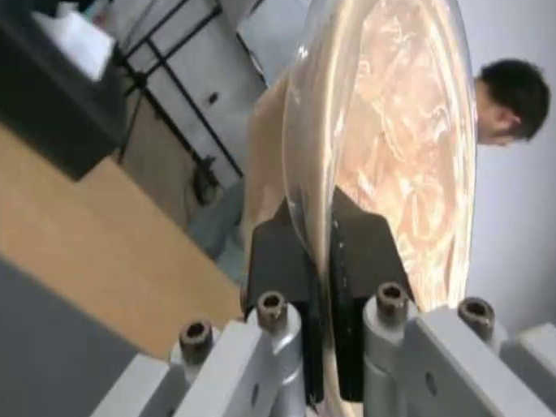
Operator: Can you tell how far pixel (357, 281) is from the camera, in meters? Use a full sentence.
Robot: Looking through the camera, pixel (357, 281) is about 0.108 m away.
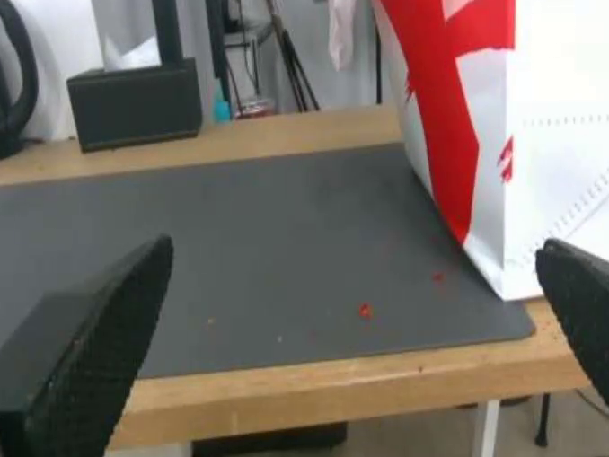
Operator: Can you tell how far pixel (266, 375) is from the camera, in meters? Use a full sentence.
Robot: Looking through the camera, pixel (266, 375) is about 0.260 m away.
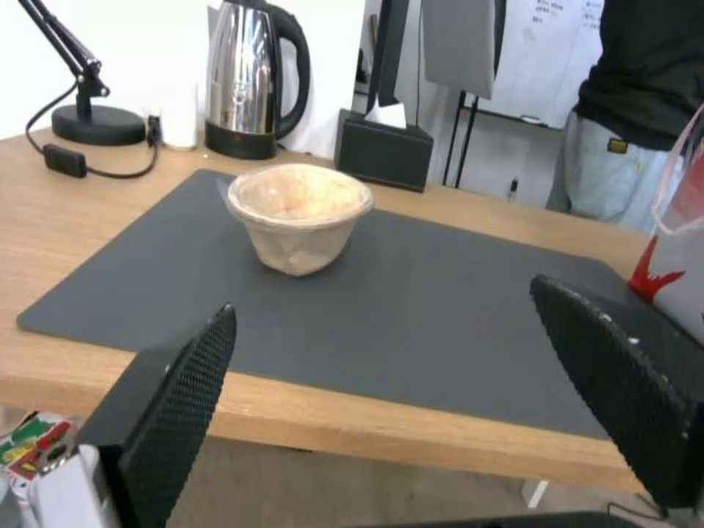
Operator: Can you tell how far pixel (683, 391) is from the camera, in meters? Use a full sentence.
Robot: Looking through the camera, pixel (683, 391) is about 0.072 m away.
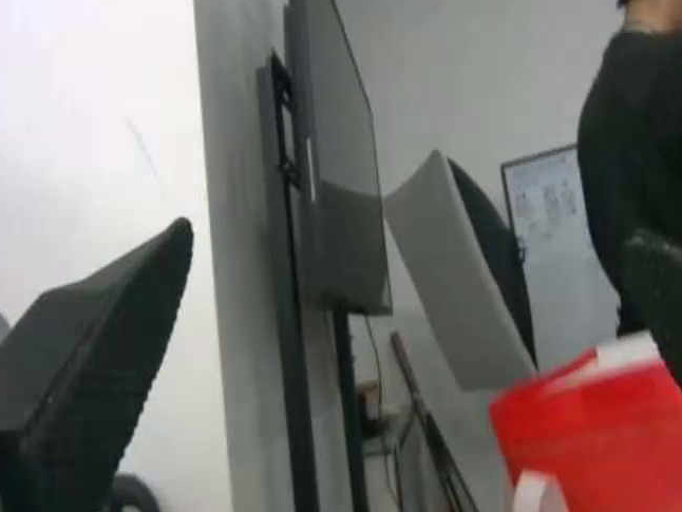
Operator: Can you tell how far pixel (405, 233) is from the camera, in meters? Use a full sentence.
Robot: Looking through the camera, pixel (405, 233) is about 1.899 m away.
